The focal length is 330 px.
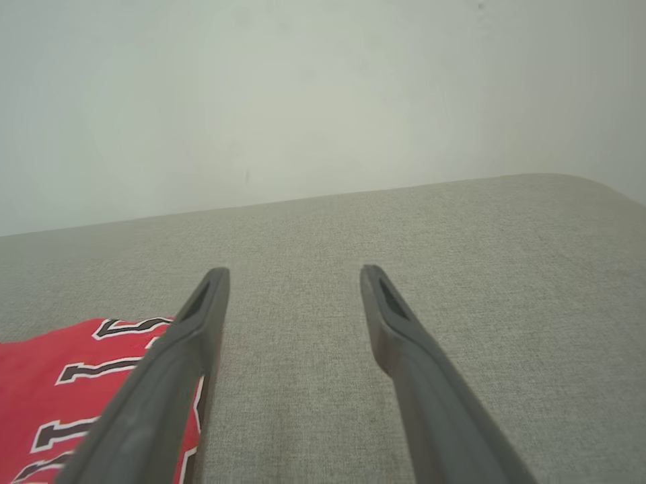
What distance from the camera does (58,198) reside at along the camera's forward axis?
0.601 metres

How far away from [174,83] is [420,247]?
466 millimetres

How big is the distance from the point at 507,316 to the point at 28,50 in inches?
28.98

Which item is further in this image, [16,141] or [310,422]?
[16,141]

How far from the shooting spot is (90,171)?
581 millimetres

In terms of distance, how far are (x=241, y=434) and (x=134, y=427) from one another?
0.133 metres

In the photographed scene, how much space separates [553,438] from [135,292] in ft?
1.022

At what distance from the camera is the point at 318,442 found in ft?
0.532

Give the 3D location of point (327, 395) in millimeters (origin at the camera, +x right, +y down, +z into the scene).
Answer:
(3, 88, 183)

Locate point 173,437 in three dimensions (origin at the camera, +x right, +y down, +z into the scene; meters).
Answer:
(-0.031, 0.041, 0.064)

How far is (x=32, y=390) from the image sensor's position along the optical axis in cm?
16.1

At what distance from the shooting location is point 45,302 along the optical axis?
284mm

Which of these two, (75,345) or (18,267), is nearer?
(75,345)

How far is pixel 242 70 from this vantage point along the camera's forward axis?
0.519 meters

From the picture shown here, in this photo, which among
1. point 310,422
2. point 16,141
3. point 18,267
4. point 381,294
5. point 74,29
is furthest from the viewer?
point 16,141

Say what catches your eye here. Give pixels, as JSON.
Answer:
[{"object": "jersey", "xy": [9, 403]}]

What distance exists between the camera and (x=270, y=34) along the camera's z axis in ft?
1.634

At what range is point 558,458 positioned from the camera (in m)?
0.147
